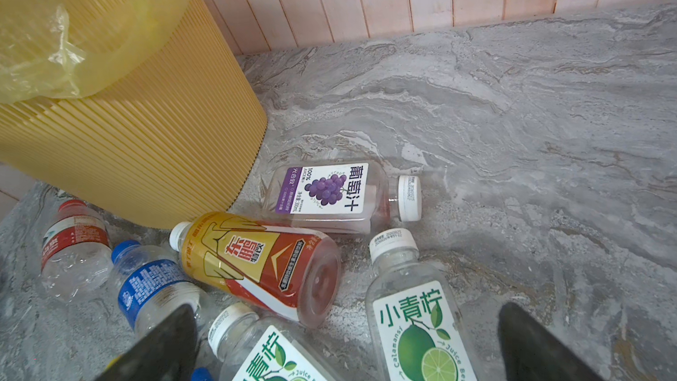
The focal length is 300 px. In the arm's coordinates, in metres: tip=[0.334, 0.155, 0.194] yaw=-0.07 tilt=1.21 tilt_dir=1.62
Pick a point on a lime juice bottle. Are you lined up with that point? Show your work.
Lime juice bottle: at (428, 359)
Spot straight below the gripper: (410, 376)
Offset right in the image ≈ 0.012 m
Offset up in the image ≈ 0.009 m
Image right, in the arm's axes = (cos(yaw), sin(yaw)) = (cos(-0.07), sin(-0.07)) = (0.998, -0.070)
Image up, in the arm's axes = (-sin(yaw), cos(yaw)) = (0.070, 0.998)
Move = offset right × image right + offset up × image up = 0.012 × (0.998, -0.070) + 0.009 × (0.070, 0.998) = (0.013, 0.008) m
Target = tip + move = (0.334, 0.155) + (0.013, 0.008) = (0.347, 0.163) m
Distance to move = √(0.013² + 0.008²) = 0.015 m
Lined up (within 0.02 m)? 0.015 < 0.02, so yes
